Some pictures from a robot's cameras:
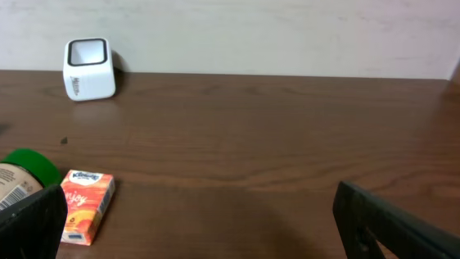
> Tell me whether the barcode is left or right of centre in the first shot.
left
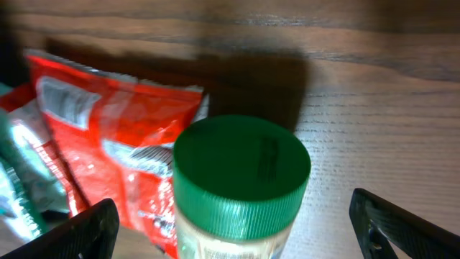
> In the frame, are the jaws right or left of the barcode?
right
